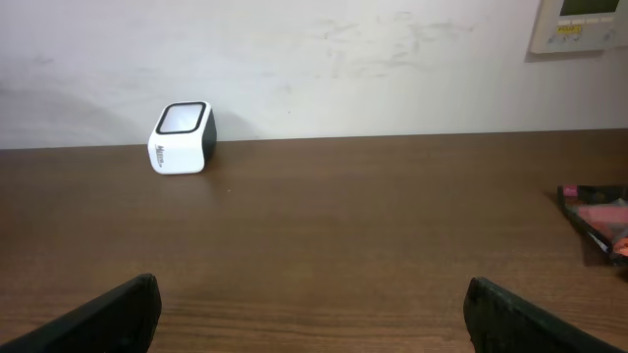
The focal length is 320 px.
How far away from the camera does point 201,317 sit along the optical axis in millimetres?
287

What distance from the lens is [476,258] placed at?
1.082 ft

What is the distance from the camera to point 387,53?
551 mm

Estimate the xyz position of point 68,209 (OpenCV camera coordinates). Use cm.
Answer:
(-35.2, 4.9, 45.7)

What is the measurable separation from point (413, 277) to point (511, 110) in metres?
0.443

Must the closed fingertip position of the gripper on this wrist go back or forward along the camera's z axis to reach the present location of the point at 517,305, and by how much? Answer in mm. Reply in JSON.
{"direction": "back", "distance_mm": 22}

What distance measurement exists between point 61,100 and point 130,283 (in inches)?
28.94

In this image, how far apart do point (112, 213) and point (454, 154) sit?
53.7cm

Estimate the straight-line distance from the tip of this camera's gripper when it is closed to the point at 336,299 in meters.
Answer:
0.218

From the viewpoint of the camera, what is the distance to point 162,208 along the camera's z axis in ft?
1.461

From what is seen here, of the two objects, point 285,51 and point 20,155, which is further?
point 20,155

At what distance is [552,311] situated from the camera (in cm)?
27.2

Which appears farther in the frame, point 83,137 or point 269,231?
point 83,137

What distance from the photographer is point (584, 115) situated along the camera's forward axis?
57.9 cm

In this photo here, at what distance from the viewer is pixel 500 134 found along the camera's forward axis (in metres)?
0.593

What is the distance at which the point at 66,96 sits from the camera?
0.628 m

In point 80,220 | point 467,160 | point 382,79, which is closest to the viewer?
point 80,220

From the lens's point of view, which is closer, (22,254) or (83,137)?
(22,254)

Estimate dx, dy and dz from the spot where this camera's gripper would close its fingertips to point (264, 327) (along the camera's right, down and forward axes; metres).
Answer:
(-0.040, 0.098, 0.180)

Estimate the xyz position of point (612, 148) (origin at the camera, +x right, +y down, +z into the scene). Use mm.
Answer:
(497, -44, 520)

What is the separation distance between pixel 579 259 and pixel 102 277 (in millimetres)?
496

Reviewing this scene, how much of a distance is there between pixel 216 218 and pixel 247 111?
271 millimetres

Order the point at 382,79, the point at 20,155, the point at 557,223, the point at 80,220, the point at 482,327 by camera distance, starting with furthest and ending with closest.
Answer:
the point at 20,155 > the point at 382,79 > the point at 80,220 > the point at 557,223 > the point at 482,327

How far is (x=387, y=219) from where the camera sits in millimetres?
396

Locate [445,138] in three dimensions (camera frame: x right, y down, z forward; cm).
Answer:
(25.2, -6.8, 59.4)

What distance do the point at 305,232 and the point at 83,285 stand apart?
9.47 inches

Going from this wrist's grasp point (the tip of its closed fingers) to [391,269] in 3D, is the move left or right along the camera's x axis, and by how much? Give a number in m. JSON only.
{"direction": "right", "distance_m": 0.082}
